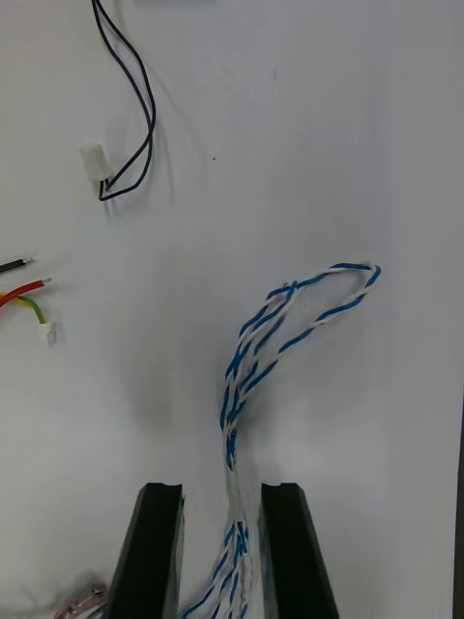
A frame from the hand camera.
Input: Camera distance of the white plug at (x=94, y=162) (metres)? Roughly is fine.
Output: Around 0.10 m.
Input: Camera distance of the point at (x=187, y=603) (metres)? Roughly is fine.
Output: Around 0.14 m.
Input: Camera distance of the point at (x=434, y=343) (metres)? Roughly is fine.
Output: Around 0.11 m.
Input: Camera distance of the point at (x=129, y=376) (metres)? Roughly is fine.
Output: Around 0.12 m.
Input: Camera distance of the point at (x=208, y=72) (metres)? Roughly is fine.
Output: Around 0.09 m.
